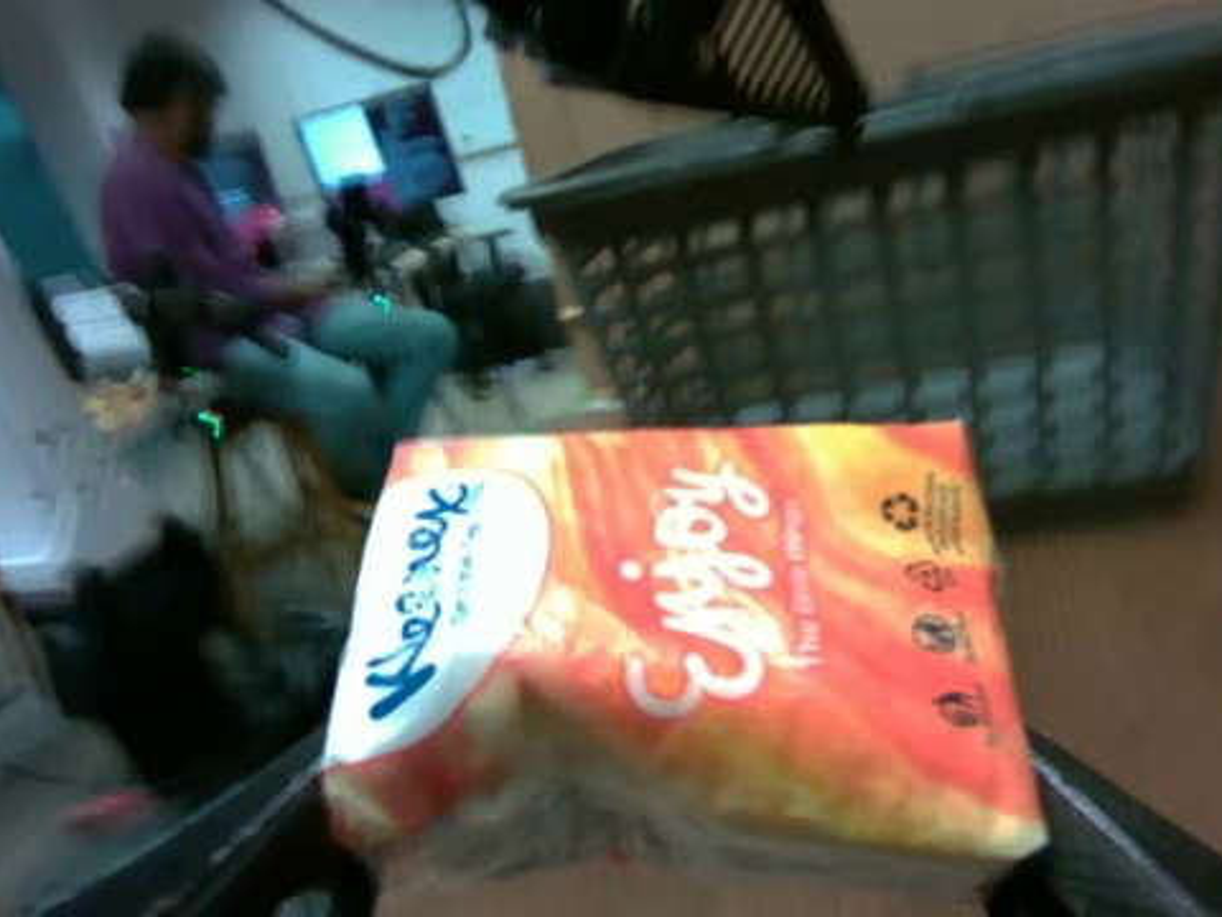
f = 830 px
[request] Would turning the camera to the right make the grey basket @ (968, 266) drift toward the edge of the frame?
[reply] no
[request] Suppose the right side of the image were blacked out. Would the part of the grey basket @ (968, 266) be hidden?
[reply] yes
